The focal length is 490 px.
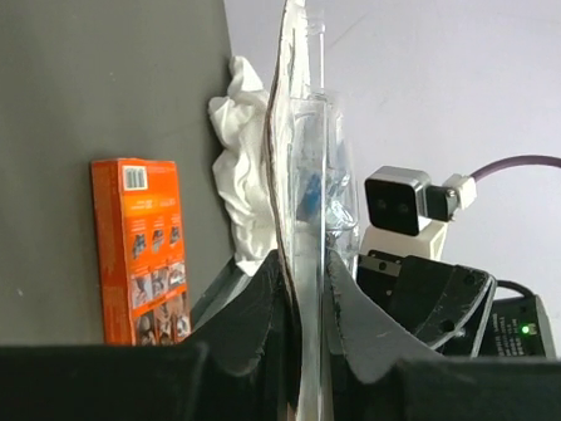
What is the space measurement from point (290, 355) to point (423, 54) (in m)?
0.673

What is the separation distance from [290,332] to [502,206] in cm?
71.3

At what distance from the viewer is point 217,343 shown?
0.079m

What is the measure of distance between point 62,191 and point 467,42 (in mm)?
589

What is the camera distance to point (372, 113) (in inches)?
29.05

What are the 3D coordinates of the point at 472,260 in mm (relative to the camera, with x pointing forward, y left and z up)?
(773, -308, -80)

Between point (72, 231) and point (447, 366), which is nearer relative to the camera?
point (447, 366)

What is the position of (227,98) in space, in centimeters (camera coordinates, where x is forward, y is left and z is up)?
(60.0, 6.4, 13.7)

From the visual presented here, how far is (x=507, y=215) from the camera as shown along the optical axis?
742 mm

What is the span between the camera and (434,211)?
0.335m

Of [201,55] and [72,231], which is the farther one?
[201,55]

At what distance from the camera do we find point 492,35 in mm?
674

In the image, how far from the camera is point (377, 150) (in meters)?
0.754

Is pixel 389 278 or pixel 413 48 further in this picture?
pixel 413 48

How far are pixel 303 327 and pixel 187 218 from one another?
419 mm

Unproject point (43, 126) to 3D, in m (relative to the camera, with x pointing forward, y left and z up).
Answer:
(0.317, 0.151, 0.054)

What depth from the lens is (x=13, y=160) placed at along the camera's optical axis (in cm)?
29.0

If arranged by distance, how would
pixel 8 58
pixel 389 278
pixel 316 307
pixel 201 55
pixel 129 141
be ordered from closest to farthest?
pixel 316 307 → pixel 8 58 → pixel 389 278 → pixel 129 141 → pixel 201 55

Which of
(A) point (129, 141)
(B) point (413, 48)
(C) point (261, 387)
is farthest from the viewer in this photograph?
(B) point (413, 48)

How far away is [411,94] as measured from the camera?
719 millimetres

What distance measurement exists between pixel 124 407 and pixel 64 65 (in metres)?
0.358

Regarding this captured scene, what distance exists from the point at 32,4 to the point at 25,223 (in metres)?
0.140

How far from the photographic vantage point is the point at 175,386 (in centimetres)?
3.8
